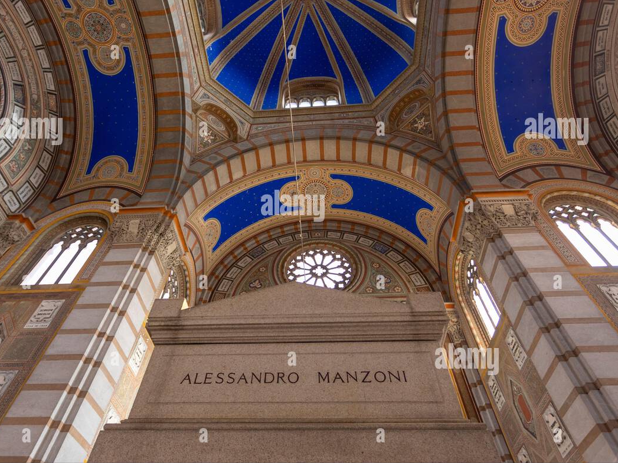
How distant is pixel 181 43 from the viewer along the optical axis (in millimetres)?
9768

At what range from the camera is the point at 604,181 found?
8.84 meters

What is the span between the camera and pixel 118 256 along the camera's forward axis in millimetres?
7855

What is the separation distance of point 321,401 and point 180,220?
294 inches

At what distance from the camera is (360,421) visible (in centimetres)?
242

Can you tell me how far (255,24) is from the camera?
12828mm

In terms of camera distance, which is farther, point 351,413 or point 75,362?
point 75,362

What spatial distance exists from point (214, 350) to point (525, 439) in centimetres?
624

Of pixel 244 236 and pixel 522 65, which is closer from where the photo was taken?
pixel 522 65

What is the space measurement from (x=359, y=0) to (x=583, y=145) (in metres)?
7.79

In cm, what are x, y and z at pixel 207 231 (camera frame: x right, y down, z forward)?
(-275, 0, 1106)

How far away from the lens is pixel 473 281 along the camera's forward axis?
31.4 feet

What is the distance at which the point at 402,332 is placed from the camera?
3077 millimetres

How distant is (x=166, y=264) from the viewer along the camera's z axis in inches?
338

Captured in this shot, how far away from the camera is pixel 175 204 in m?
9.10

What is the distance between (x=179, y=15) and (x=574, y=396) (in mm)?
10628

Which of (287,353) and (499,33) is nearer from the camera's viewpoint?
(287,353)

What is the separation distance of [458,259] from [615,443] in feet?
18.3

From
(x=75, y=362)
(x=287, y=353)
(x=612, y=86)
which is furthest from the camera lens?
(x=612, y=86)

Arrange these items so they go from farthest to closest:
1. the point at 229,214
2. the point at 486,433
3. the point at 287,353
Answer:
the point at 229,214 → the point at 287,353 → the point at 486,433

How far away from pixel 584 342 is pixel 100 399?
22.8 feet

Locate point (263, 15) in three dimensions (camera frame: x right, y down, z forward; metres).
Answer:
(-1.44, -6.77, 12.97)

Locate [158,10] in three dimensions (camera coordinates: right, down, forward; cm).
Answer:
(-338, -495, 916)
